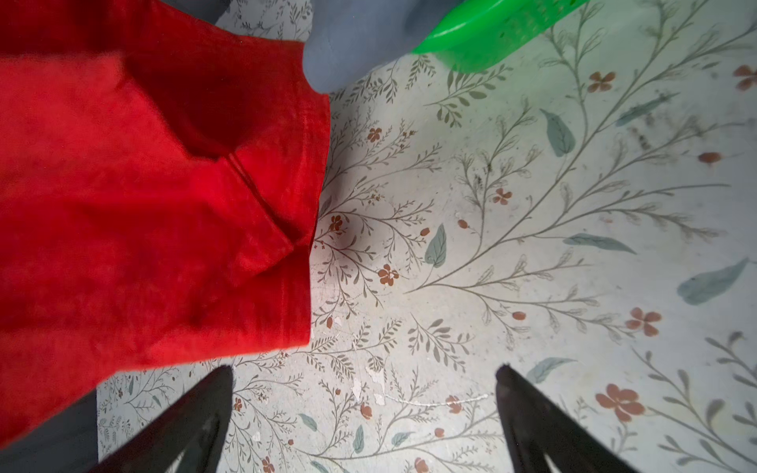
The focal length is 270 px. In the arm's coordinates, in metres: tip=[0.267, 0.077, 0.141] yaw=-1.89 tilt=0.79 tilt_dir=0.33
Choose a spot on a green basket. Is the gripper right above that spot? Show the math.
Green basket: at (490, 25)
Where the gripper would land: (452, 320)
Gap right in the image ≈ 0.046 m
Gap up in the image ≈ 0.145 m
Image right, in the arm's axes = (cos(yaw), sin(yaw)) = (cos(-1.89), sin(-1.89)) = (-0.314, -0.949)
Image up, in the arm's axes = (-sin(yaw), cos(yaw)) = (0.949, -0.314)
Move = gap right × image right + gap up × image up = 0.046 × (-0.314, -0.949) + 0.145 × (0.949, -0.314) = (0.123, -0.089) m
New position = tip + move = (0.267, 0.077) + (0.123, -0.089) = (0.390, -0.012) m
Length of the move = √(0.123² + (-0.089)²) = 0.152 m
Lined up (within 0.02 m)? 0.152 ≥ 0.02, so no
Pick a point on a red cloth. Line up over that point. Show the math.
Red cloth: at (153, 255)
Where the gripper would land: (452, 320)
Gap right in the image ≈ -0.127 m
Gap up in the image ≈ 0.046 m
Image right, in the arm's axes = (cos(yaw), sin(yaw)) = (cos(-1.89), sin(-1.89)) = (-0.314, -0.949)
Image up, in the arm's axes = (-sin(yaw), cos(yaw)) = (0.949, -0.314)
Move = gap right × image right + gap up × image up = -0.127 × (-0.314, -0.949) + 0.046 × (0.949, -0.314) = (0.084, 0.106) m
New position = tip + move = (0.267, 0.077) + (0.084, 0.106) = (0.351, 0.183) m
Length of the move = √(0.084² + 0.106²) = 0.135 m
Lined up already (within 0.02 m)? 0.135 ≥ 0.02, so no
